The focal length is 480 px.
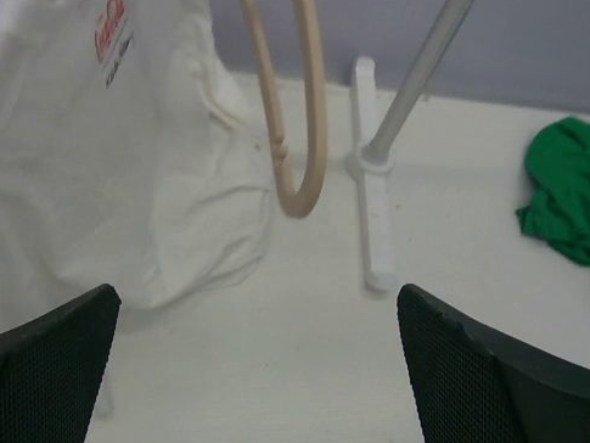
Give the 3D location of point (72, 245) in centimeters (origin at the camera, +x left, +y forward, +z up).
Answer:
(17.5, 36.4, -1.9)

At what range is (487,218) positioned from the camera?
0.66m

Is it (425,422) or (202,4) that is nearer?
(425,422)

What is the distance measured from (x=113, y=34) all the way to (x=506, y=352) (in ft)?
1.23

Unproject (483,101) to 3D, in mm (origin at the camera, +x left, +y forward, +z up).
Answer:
(-310, 797, 197)

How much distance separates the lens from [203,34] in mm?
546

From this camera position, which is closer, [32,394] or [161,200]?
[32,394]

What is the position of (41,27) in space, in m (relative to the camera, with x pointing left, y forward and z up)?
(0.139, 0.257, 0.107)

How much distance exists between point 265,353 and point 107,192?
0.23 metres

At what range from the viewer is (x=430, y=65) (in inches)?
18.54

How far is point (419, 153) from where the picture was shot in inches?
27.20

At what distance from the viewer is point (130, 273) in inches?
16.95

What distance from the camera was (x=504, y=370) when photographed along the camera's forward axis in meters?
0.09

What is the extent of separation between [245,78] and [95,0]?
36.8 centimetres

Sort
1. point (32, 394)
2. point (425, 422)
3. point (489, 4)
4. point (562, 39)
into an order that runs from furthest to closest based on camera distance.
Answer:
point (562, 39)
point (489, 4)
point (425, 422)
point (32, 394)

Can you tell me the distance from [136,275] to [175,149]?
15.5 centimetres

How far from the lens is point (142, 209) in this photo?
47.3cm

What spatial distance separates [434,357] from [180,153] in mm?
448

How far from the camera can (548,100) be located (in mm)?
825

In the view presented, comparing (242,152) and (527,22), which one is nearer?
(242,152)

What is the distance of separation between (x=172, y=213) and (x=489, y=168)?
1.555 ft

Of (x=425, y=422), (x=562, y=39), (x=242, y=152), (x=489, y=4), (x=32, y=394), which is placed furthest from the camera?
(x=562, y=39)

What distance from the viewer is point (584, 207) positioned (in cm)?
62.7
